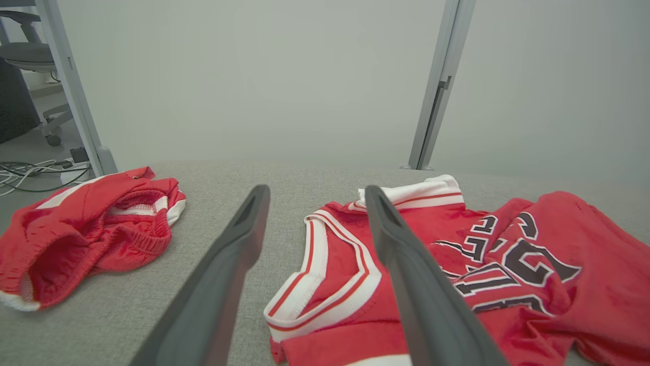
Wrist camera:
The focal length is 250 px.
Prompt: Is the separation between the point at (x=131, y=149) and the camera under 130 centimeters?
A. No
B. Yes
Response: B.

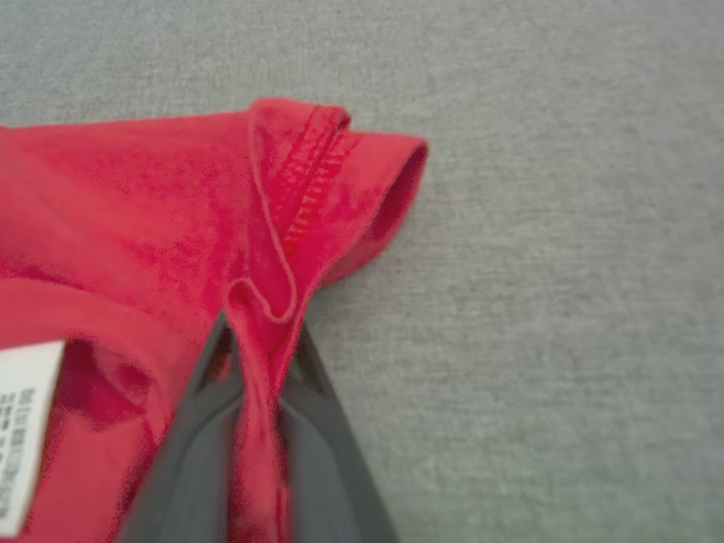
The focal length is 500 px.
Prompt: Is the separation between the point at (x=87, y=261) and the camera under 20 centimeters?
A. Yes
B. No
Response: A.

